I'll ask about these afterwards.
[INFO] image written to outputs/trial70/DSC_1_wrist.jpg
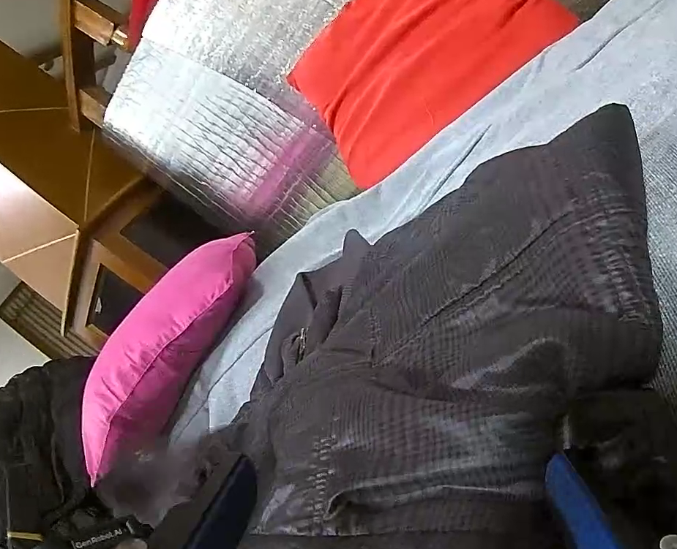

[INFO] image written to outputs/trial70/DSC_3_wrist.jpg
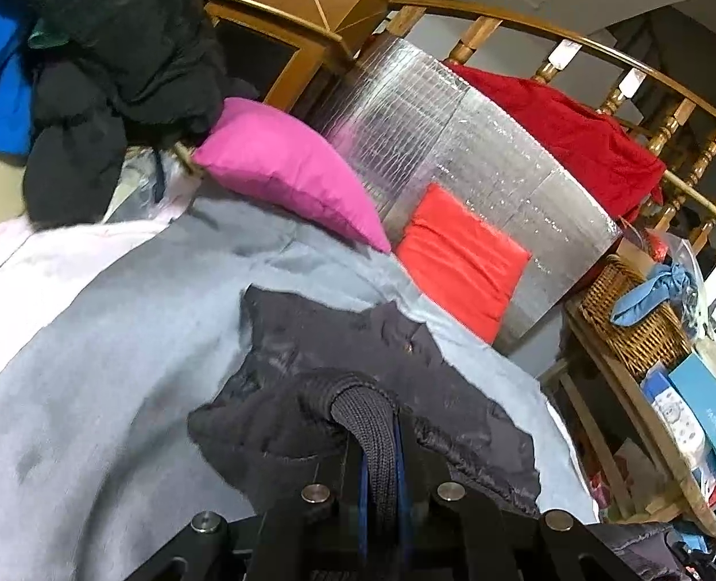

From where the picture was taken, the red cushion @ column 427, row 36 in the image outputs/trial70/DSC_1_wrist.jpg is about 22 inches away.
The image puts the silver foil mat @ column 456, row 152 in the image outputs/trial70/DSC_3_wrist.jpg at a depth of 39 inches.
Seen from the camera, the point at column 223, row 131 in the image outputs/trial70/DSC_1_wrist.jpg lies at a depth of 36 inches.
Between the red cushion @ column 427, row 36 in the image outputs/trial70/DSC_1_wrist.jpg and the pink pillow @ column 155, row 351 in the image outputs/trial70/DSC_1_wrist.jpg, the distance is 22 inches.
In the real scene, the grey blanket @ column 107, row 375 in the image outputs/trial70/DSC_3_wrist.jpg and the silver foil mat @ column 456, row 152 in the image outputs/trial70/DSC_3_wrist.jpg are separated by 40 inches, point to point.
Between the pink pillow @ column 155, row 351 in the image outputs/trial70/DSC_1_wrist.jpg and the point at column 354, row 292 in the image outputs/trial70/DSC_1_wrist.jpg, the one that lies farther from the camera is the pink pillow @ column 155, row 351 in the image outputs/trial70/DSC_1_wrist.jpg.
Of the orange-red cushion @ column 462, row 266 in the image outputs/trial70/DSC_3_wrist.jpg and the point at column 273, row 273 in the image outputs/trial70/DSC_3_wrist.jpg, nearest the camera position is the point at column 273, row 273 in the image outputs/trial70/DSC_3_wrist.jpg.
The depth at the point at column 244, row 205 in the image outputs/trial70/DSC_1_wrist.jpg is 40 inches.
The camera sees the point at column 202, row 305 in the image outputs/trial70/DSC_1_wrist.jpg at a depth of 22 inches.
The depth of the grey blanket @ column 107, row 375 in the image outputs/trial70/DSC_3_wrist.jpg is 11 inches.
